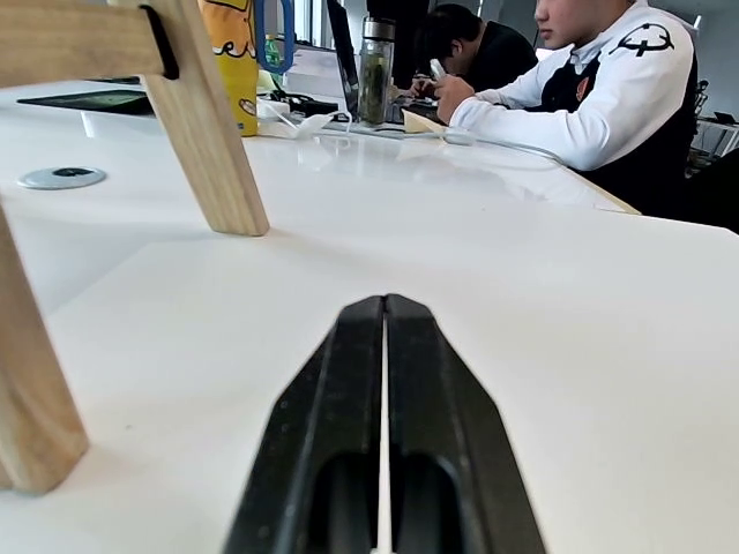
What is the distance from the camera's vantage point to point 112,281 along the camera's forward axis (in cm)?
17.6

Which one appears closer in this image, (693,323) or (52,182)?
(693,323)

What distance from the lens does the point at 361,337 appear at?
0.246ft

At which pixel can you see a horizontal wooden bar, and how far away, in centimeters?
(69, 39), 11.1 centimeters

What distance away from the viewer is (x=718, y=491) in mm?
115

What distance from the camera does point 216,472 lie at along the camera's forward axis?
10.1cm

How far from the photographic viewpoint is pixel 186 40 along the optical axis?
16.7 cm

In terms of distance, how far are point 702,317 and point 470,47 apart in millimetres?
1444

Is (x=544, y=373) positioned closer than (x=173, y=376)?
No

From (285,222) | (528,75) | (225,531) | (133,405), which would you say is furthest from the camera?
(528,75)

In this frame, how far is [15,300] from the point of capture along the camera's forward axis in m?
0.081

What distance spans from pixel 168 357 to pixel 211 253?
0.091m

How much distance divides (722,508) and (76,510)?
19.0 cm

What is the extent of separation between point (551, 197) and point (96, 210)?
435 millimetres

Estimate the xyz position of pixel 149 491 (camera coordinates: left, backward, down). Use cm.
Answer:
(6.2, -9.6, 5.4)

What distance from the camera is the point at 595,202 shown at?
41.4 centimetres

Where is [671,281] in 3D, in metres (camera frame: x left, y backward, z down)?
(-0.210, -0.251, -0.008)

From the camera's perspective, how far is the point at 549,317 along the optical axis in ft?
0.636
